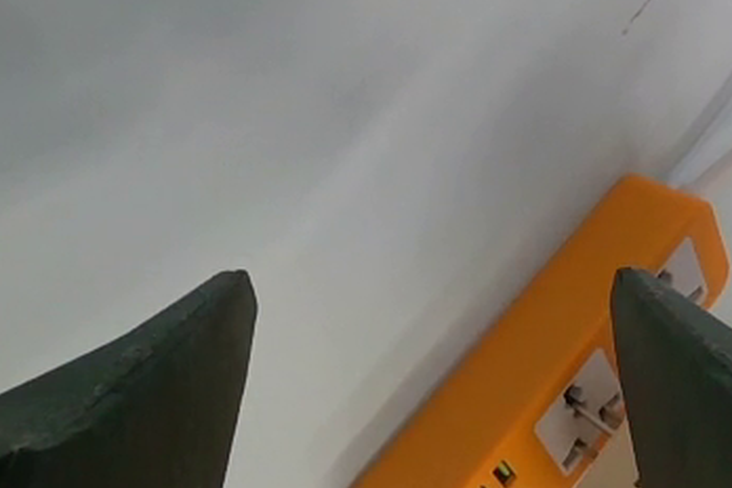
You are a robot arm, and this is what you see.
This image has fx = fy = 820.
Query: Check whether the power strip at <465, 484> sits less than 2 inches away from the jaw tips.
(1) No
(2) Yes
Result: 1
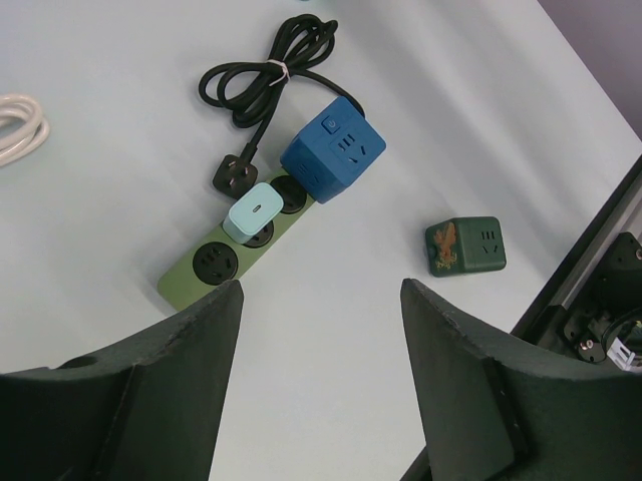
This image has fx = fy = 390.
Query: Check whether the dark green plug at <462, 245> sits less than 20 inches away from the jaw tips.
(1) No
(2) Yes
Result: 2
